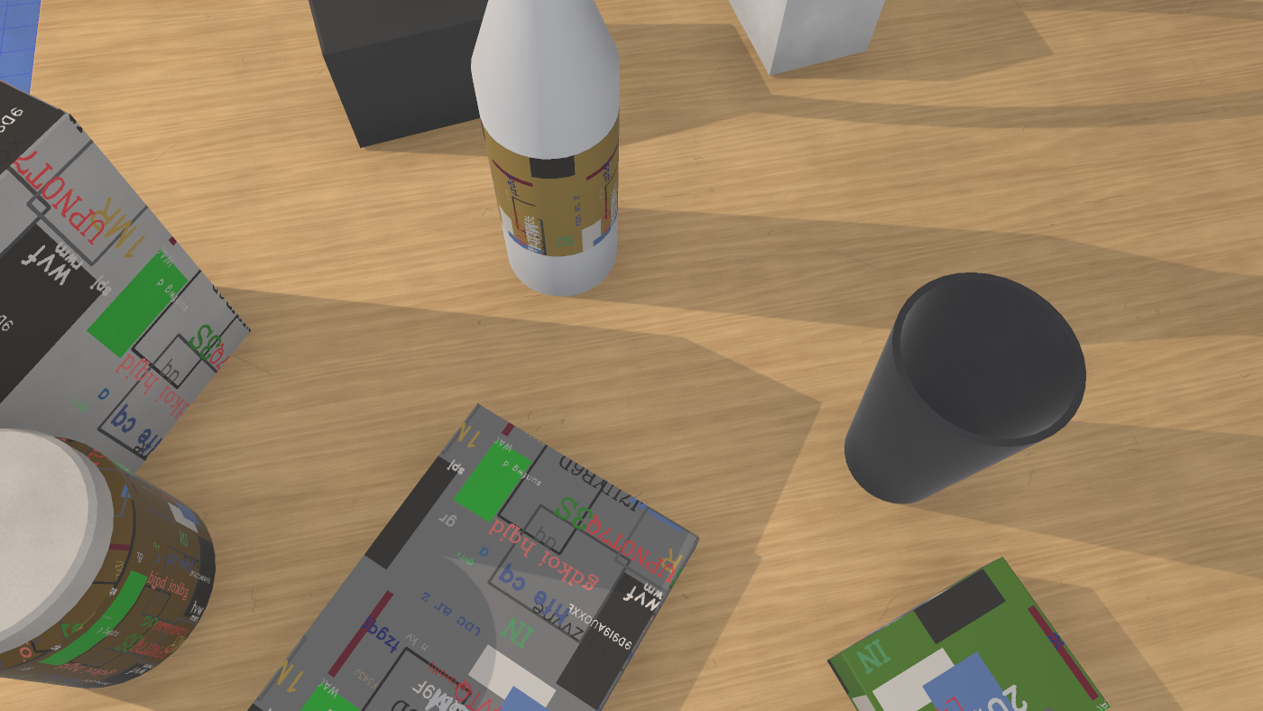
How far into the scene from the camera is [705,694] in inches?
14.54

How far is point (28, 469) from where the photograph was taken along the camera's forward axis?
0.303 m

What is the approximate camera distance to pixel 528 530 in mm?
380

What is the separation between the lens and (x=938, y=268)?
466mm

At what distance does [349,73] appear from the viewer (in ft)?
1.444

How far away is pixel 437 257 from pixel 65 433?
0.623 feet

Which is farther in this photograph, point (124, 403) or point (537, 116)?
point (124, 403)

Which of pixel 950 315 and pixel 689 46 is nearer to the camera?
pixel 950 315

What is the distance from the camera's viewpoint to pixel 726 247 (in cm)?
46.9

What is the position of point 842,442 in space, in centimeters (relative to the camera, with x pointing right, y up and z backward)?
(10.5, -4.3, -42.1)

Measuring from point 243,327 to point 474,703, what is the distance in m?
0.222

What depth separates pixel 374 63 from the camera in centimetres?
44.0

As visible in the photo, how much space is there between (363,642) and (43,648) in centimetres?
11.3

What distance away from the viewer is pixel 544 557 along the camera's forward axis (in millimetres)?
375

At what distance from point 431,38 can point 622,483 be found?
24.9 centimetres

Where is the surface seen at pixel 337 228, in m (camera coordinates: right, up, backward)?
(-0.162, 0.070, -0.468)
